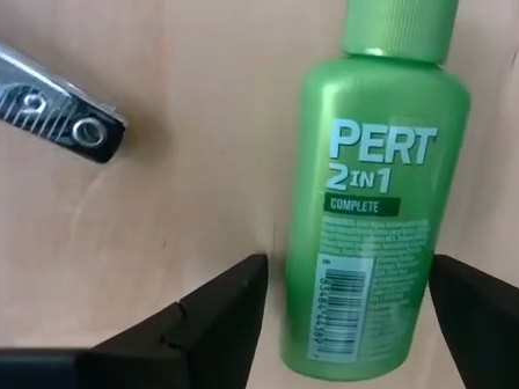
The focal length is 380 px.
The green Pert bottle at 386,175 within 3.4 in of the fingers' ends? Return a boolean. True
